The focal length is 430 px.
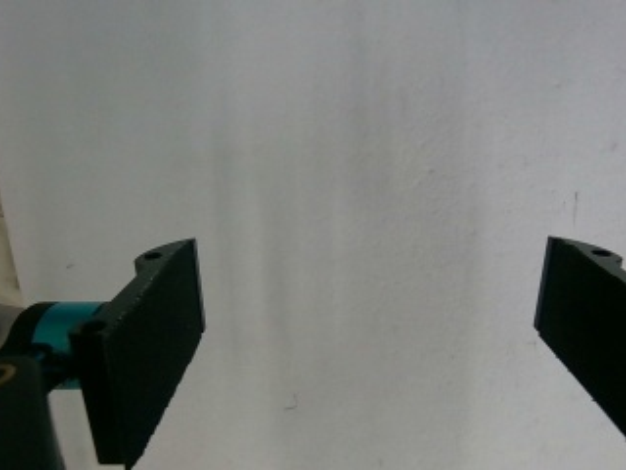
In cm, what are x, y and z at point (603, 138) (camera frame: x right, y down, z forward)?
(13.1, -4.4, 18.7)

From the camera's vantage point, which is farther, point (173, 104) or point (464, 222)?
point (464, 222)

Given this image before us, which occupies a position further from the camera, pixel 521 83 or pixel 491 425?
pixel 491 425

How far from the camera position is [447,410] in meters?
0.199

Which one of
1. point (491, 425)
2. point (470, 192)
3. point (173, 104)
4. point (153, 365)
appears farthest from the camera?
point (491, 425)

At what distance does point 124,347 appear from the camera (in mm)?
68

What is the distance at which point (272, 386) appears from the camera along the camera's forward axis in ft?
0.612

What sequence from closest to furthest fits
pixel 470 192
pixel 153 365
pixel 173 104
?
pixel 153 365 → pixel 173 104 → pixel 470 192

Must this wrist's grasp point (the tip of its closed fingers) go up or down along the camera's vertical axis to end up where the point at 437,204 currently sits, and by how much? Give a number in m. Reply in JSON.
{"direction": "up", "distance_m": 0.019}

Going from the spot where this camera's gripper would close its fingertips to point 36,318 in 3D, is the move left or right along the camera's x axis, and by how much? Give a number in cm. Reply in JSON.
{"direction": "left", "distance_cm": 6.0}

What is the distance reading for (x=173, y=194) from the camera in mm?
168

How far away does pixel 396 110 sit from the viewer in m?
0.173

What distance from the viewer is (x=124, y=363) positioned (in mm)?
68

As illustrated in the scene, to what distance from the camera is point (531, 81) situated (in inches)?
7.02

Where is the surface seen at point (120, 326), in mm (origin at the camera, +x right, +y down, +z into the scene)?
(-30, 14, 67)

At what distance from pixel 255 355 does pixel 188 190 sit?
75 millimetres

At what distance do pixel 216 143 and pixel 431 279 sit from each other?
0.108m

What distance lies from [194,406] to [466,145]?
161mm

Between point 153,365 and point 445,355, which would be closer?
point 153,365

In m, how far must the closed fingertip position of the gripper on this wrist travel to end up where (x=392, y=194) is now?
0.074

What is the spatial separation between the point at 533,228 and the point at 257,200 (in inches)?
4.88

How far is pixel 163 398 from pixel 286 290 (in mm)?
101

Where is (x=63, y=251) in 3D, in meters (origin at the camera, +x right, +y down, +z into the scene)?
(-0.097, 0.006, 0.167)

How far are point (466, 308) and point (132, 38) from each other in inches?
6.95

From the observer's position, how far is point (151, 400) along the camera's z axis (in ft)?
0.249

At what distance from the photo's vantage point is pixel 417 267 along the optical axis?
18.6cm

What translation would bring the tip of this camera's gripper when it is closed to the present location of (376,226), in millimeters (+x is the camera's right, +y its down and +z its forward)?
(15, -10, 68)
